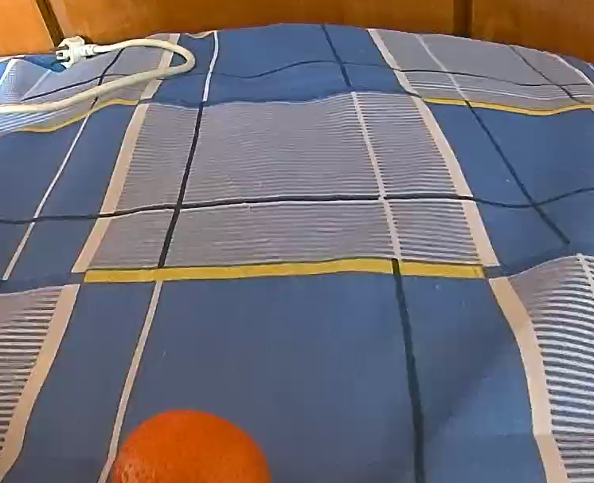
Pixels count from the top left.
Prompt: the depth at pixel [5, 288]?
Options: 19 centimeters | 37 centimeters
Response: 19 centimeters

Prompt: How far off is pixel [389, 236] from whoever took this picture?
Options: 75 centimeters | 20 centimeters | 144 centimeters | 39 centimeters
Response: 20 centimeters

Prompt: What is the depth value of pixel [527, 91]?
Options: 22 centimeters | 32 centimeters
Response: 32 centimeters

Prompt: Where along the depth axis is pixel [552, 311], counting from the camera?
Options: 16 centimeters | 8 centimeters | 32 centimeters
Response: 16 centimeters

Prompt: What's the distance from my viewpoint to pixel [167, 120]?
Options: 29 centimeters | 14 centimeters
Response: 29 centimeters

Prompt: How far away does pixel [99, 206] sit from the point where this was shot?
Options: 23 centimeters | 47 centimeters
Response: 23 centimeters

Prompt: Compute the depth of pixel [142, 118] in camera coordinates.
Options: 29 centimeters | 42 centimeters
Response: 29 centimeters

